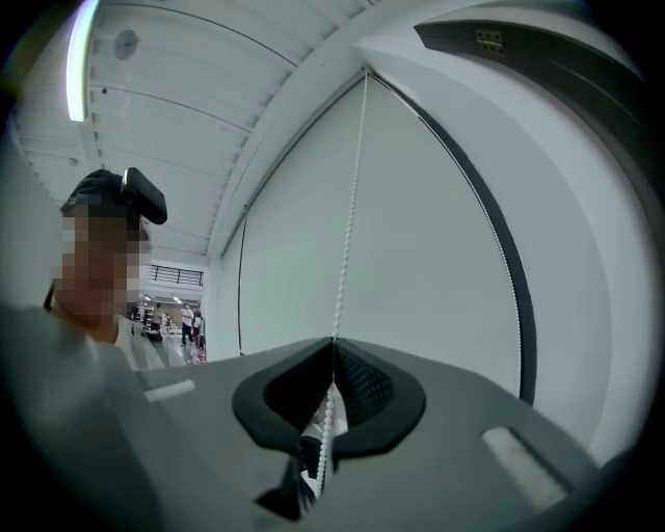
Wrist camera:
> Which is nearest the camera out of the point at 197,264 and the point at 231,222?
The point at 231,222
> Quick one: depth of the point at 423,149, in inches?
Approx. 14.6 inches
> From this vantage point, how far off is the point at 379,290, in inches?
Approx. 16.5 inches
